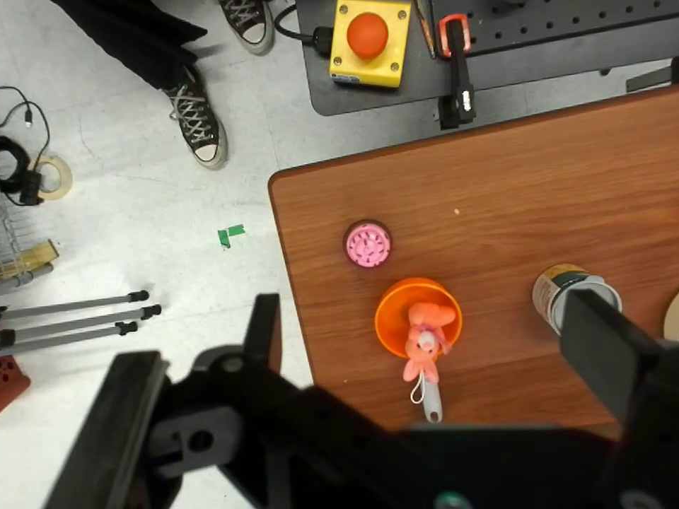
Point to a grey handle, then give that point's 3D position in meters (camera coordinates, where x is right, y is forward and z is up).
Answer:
(431,404), at (0.099, 0.561, -0.161)

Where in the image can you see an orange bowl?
[393,319]

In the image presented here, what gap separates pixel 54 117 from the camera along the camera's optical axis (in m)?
1.300

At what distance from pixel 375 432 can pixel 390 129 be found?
4.034 ft

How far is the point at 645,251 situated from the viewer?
0.538 metres

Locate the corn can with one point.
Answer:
(547,290)

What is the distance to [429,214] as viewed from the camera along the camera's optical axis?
54.4 centimetres

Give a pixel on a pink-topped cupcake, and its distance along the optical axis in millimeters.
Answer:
[368, 244], 509 millimeters

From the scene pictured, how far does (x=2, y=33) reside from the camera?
125.8 cm

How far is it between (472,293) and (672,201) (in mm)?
216

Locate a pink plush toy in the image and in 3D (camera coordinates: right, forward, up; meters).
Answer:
[422,342], at (0.084, 0.529, -0.090)

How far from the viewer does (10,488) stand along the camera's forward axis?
1558 millimetres

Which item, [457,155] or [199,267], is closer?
[457,155]

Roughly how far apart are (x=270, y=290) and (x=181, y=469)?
50.36 inches

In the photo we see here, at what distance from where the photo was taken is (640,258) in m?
0.540

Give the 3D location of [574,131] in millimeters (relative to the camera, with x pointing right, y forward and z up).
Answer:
(233, 518, 122)

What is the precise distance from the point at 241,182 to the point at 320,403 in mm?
1264

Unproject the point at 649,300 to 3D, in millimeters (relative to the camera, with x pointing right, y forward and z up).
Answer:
(324, 549, -48)

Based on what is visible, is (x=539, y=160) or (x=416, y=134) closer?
(x=539, y=160)

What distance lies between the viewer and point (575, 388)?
1.897 ft

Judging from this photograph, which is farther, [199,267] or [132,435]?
[199,267]

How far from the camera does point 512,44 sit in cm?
53.7
